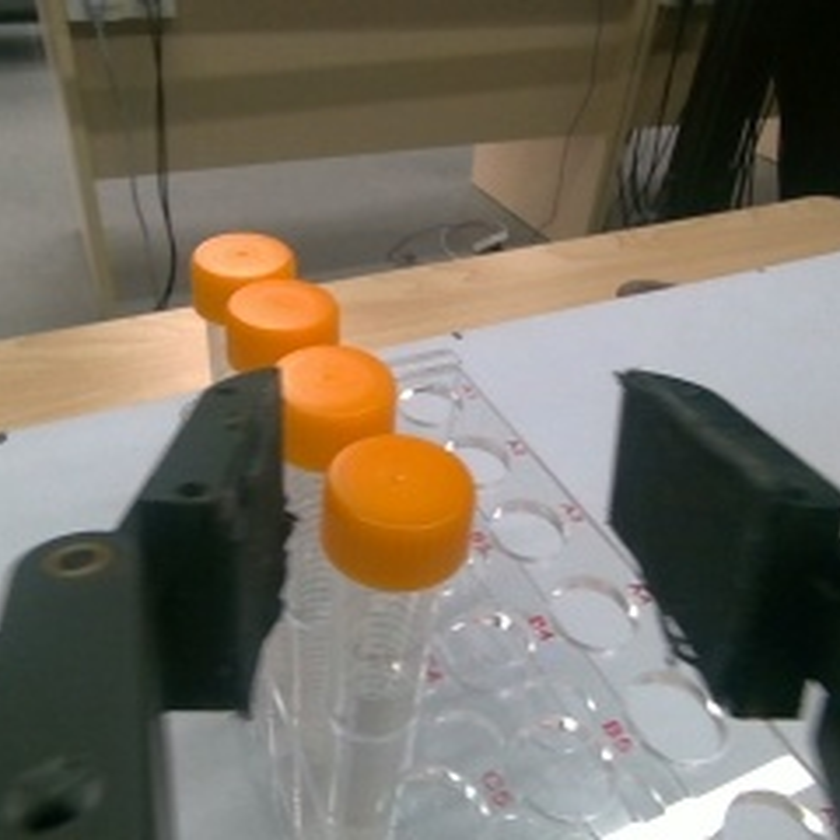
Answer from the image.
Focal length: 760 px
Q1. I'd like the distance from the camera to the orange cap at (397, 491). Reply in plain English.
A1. In this image, the depth of the orange cap at (397, 491) is roughly 10.0 cm.

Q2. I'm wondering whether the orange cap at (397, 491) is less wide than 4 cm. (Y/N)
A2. Y

